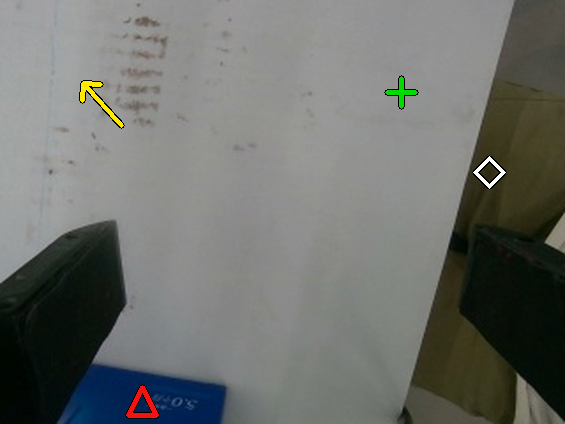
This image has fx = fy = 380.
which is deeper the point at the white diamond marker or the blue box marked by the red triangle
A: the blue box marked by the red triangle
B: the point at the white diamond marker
B
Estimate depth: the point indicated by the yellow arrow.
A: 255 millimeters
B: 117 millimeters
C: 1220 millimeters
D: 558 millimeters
A
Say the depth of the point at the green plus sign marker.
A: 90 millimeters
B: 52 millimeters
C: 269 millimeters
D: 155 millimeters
C
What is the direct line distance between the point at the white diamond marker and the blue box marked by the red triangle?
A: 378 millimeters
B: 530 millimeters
A
